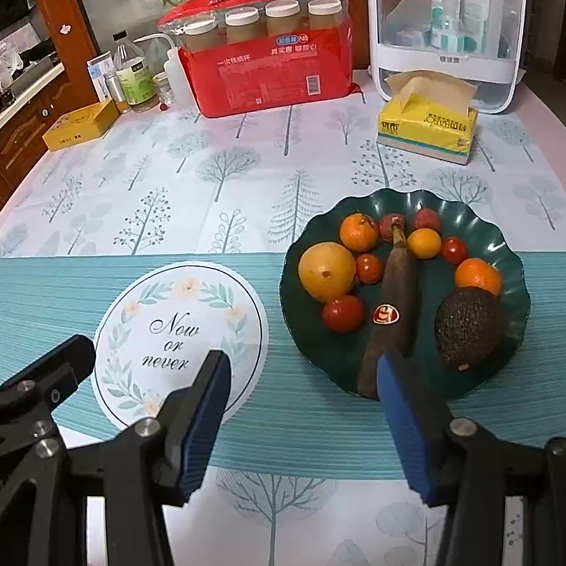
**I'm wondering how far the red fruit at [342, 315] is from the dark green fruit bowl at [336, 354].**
3.4 cm

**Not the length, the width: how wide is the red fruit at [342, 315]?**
3.8 cm

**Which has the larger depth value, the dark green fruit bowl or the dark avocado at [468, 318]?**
The dark green fruit bowl

